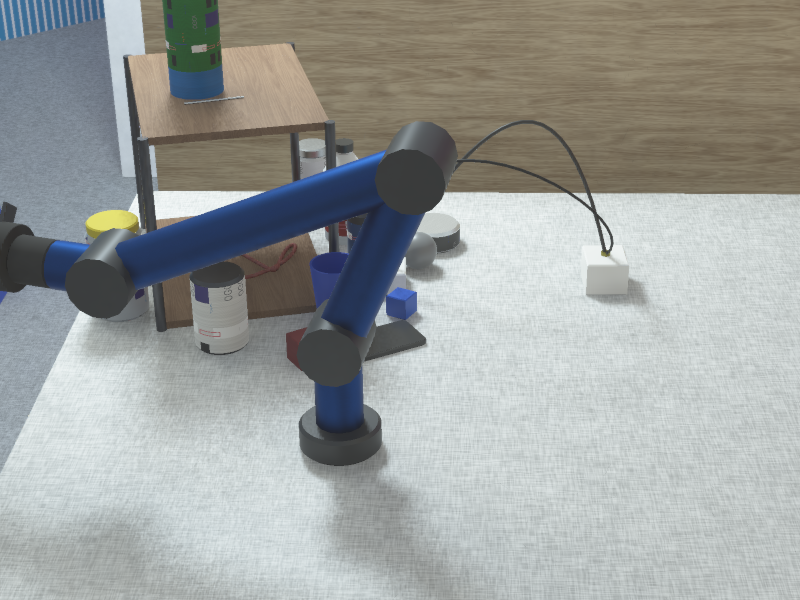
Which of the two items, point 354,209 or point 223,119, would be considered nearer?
point 354,209

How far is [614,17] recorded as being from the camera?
8.191 feet

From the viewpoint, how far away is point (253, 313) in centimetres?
204.7

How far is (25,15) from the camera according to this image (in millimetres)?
5475

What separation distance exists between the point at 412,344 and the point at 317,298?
0.148 m

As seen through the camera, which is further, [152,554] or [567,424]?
[567,424]

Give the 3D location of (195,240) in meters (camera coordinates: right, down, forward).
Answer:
(-0.229, -0.067, 1.616)

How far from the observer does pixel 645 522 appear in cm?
162.1

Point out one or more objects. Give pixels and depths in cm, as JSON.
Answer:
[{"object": "ball", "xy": [421, 251], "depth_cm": 215.0}]

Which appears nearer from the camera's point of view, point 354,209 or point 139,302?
point 354,209

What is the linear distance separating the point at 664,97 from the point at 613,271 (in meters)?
0.595

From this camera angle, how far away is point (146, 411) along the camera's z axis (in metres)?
1.837

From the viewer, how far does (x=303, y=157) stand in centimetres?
235.4

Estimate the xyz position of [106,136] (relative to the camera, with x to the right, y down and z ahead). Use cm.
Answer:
(-93.0, -51.8, 456.8)

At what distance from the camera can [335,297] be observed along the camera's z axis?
1.648m

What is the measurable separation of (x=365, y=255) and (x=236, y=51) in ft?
2.356

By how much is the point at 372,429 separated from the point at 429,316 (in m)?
0.356

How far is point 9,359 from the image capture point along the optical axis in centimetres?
333.2
